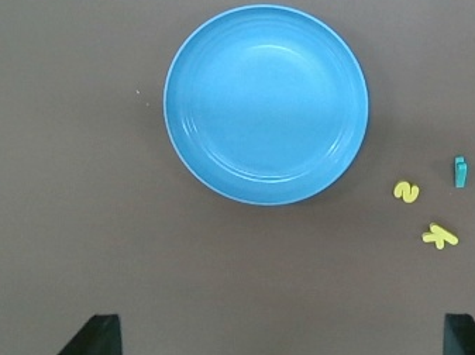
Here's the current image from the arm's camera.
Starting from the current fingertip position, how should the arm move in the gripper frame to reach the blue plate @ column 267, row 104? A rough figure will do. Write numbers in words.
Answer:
Four centimetres left, four centimetres up, thirty-nine centimetres forward
